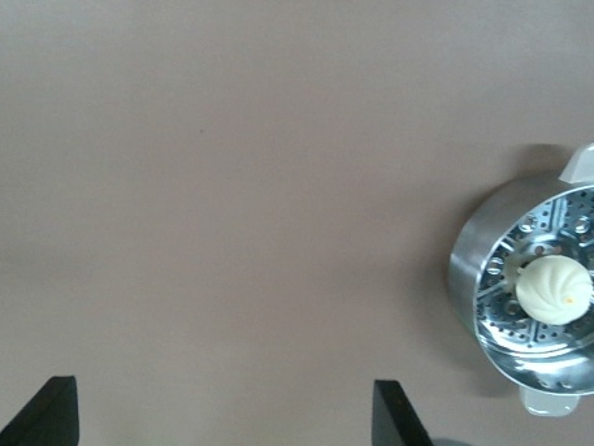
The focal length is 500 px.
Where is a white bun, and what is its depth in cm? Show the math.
Pixel: (555, 289)
Edge pixels: (553, 255), (553, 325)
Size in pixels = 325 − 255 = 70 px
Actual size ≈ 7.9 cm
Distance = focal length × actual size / size in pixels = 500 × 7.9 / 70 = 56.4 cm
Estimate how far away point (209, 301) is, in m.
0.60
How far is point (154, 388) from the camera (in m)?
0.64
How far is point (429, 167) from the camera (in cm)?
55.9
